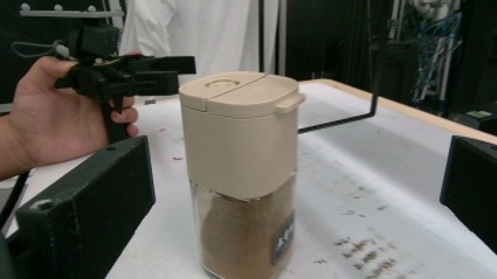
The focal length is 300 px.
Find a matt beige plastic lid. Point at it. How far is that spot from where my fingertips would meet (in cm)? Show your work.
Where the fingertips would meet: at (293, 145), depth ≈ 11.2 cm
Matt beige plastic lid: at (236, 95), depth ≈ 15.0 cm
Ahead = object depth - fingertip depth = 15.0 - 11.2 = 3.8 cm
Right of the fingertips ≈ -2.6 cm
Down from the fingertips ≈ -2.3 cm
Straight-line distance = sqrt(ahead^2 + right^2 + down^2) = sqrt(3.8^2 + (-2.6)^2 + (-2.3)^2) = 5.1 cm
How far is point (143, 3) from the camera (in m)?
1.498
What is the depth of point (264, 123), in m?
0.143
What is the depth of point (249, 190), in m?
0.155
